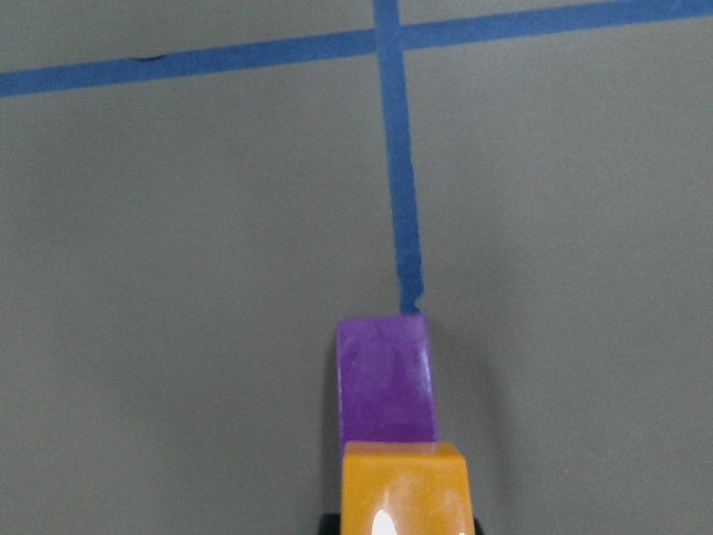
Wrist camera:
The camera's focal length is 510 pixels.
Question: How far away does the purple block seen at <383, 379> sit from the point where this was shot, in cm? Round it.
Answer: 17 centimeters

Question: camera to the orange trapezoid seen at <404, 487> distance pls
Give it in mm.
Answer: 133 millimeters

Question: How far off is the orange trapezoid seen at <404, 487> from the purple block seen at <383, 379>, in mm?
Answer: 44 millimeters

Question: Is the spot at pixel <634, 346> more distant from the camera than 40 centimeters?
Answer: No

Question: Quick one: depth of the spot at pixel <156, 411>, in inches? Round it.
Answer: 8 inches

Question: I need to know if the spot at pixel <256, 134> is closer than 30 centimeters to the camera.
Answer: Yes

